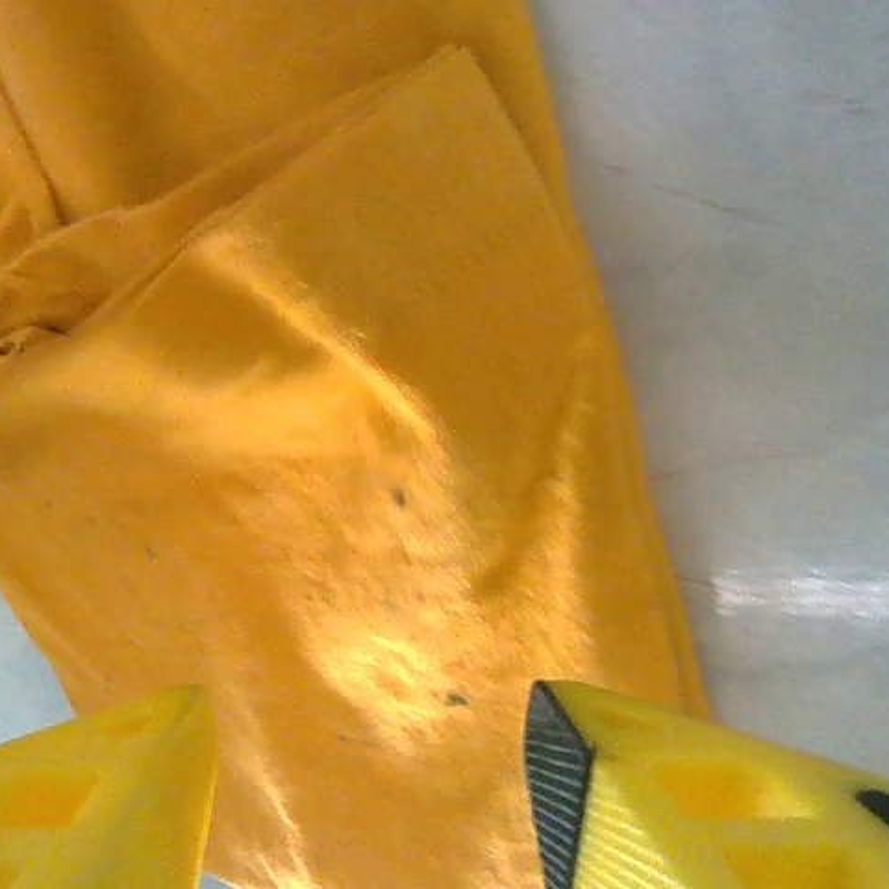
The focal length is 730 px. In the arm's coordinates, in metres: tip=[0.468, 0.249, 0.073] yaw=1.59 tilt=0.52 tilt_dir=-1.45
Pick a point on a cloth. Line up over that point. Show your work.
Cloth: pixel (221, 291)
Going straight down, the gripper lands at: (490, 543)
Gap right in the image ≈ -0.050 m
Gap up in the image ≈ 0.039 m
Image right, in the arm's axes = (cos(yaw), sin(yaw)) = (cos(1.59), sin(1.59)) = (-0.019, 1.000)
Image up, in the arm's axes = (-sin(yaw), cos(yaw)) = (-1.000, -0.019)
Move = gap right × image right + gap up × image up = -0.050 × (-0.019, 1.000) + 0.039 × (-1.000, -0.019) = (-0.038, -0.051) m
Target = tip + move = (0.468, 0.249) + (-0.038, -0.051) = (0.430, 0.198) m
Distance to move = √((-0.038)² + (-0.051)²) = 0.064 m
Lined up to begin with (within 0.02 m)? 0.064 ≥ 0.02, so no
